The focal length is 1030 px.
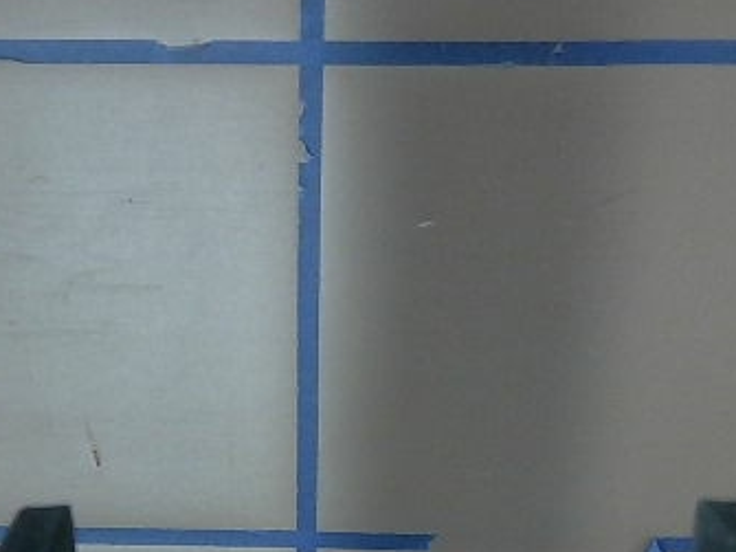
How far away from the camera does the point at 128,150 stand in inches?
17.08

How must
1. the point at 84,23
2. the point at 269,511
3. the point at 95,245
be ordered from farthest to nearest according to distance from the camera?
the point at 269,511, the point at 95,245, the point at 84,23

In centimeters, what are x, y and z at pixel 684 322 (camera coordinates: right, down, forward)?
(14.0, 2.1, 46.6)

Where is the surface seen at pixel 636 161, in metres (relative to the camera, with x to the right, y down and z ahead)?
(0.112, -0.048, 0.440)

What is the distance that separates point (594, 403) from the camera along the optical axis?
48.0 cm

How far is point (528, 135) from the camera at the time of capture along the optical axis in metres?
0.435

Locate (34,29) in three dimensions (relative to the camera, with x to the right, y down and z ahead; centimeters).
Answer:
(-13.7, -10.1, 41.6)

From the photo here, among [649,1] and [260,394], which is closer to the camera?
[649,1]

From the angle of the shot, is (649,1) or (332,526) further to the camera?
(332,526)

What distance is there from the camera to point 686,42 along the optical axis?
423 mm

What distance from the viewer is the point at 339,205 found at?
1.459ft

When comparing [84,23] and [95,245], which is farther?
[95,245]

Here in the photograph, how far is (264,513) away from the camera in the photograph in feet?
1.634

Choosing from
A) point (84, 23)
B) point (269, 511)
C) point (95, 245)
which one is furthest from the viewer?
point (269, 511)

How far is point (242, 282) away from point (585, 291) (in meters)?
0.152

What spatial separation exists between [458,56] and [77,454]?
0.255 m

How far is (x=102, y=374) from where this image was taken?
470 millimetres

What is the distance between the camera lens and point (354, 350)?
0.469 m

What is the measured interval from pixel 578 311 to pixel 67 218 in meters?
0.230

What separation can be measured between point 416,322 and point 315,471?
90mm

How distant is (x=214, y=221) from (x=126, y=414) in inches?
4.15

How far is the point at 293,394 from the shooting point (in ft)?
1.561

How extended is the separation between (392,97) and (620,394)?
173mm
